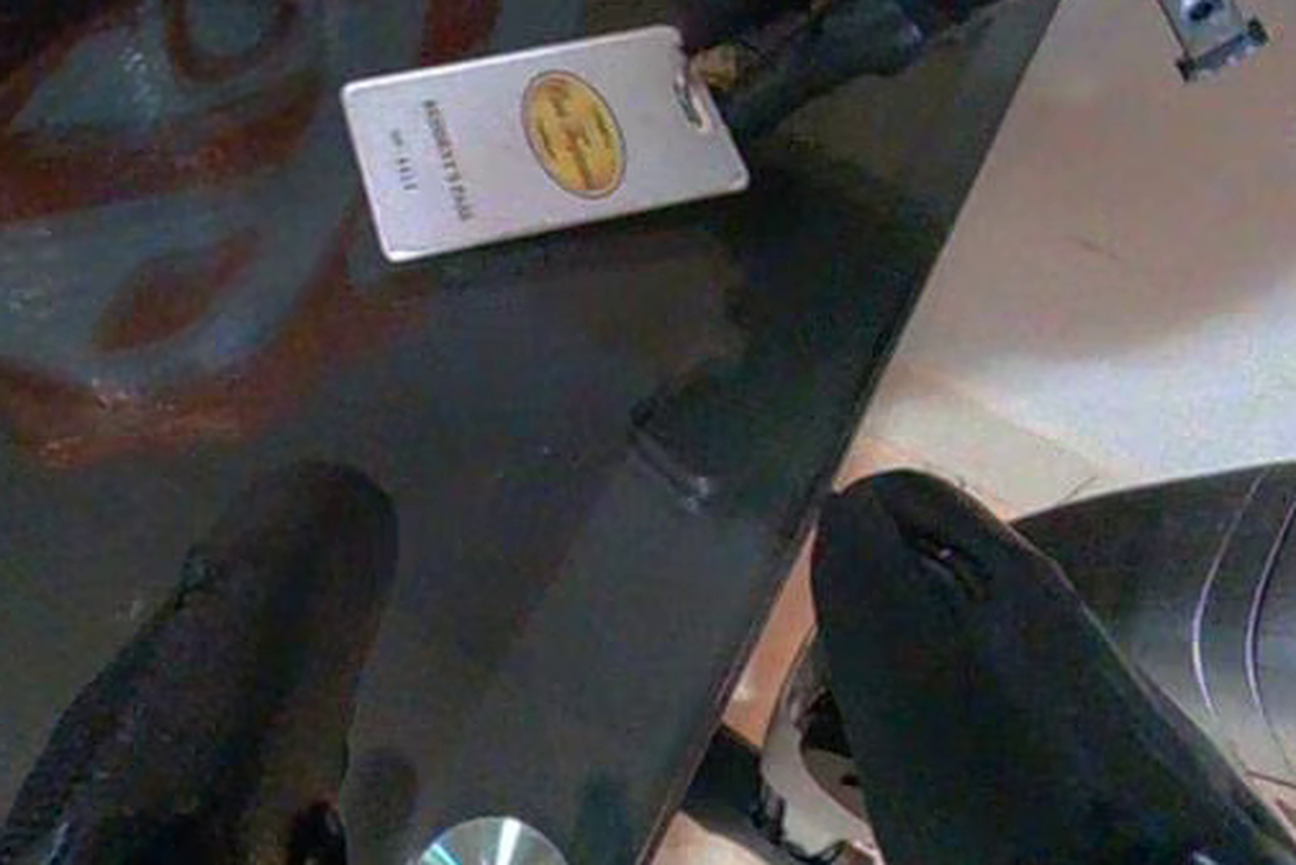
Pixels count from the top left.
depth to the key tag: 24.9 cm
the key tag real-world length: 8.6 cm
